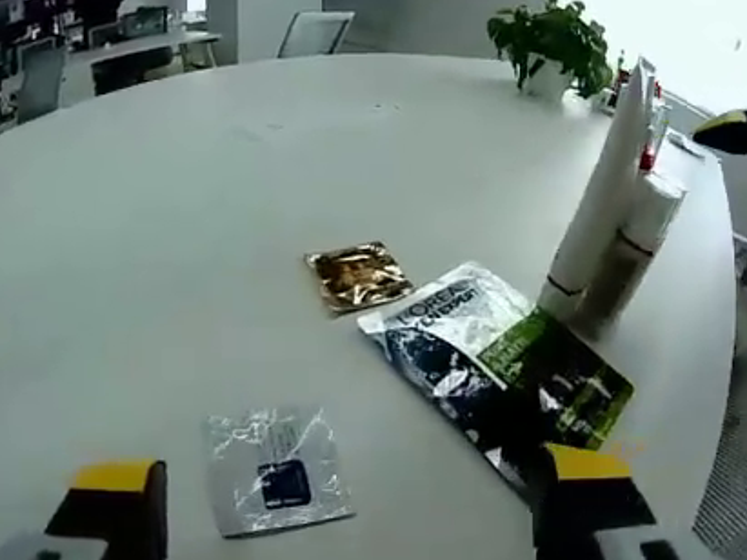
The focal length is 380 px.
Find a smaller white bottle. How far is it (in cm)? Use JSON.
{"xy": [638, 239], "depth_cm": 18.0}
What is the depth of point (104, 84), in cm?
250.8
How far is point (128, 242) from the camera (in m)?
0.285
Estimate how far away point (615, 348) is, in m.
0.227
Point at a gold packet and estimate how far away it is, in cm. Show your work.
Pixel: (360, 275)
Edges: (319, 285), (399, 265)
Size in pixels = √((399 − 319)² + (285 − 265)²) = 82 px
Actual size ≈ 6.1 cm
Distance = focal length × actual size / size in pixels = 380 × 6.1 / 82 = 28.3 cm
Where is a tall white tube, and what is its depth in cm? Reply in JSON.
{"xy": [606, 197], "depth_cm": 17.7}
